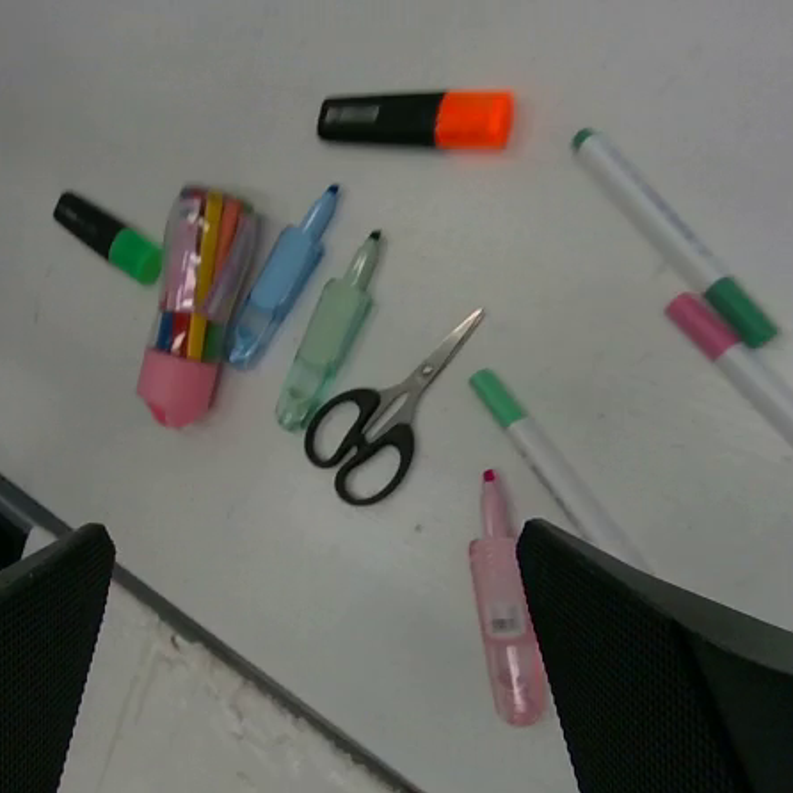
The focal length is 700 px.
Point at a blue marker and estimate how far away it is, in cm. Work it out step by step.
Position in the image: (297, 249)
Opposite edges: (233, 363), (335, 186)
Size in pixels = √((335 − 233)² + (363 − 186)²) = 204 px
Physical size ≈ 11.1 cm
Distance = focal length × physical size / size in pixels = 700 × 11.1 / 204 = 38.1 cm
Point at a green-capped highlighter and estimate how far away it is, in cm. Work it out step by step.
Position in the image: (345, 301)
Opposite edges: (283, 425), (380, 231)
Size in pixels = √((380 − 283)² + (425 − 231)²) = 217 px
Physical size ≈ 11.3 cm
Distance = focal length × physical size / size in pixels = 700 × 11.3 / 217 = 36.5 cm
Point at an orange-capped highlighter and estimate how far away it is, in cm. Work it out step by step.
Position in the image: (427, 120)
Opposite edges: (415, 95), (415, 144)
Size in pixels = 144 − 95 = 49 px
Physical size ≈ 2.4 cm
Distance = focal length × physical size / size in pixels = 700 × 2.4 / 49 = 34.3 cm
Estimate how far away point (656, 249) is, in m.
0.300
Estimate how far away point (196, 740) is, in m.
0.399
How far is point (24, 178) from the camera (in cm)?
51.1
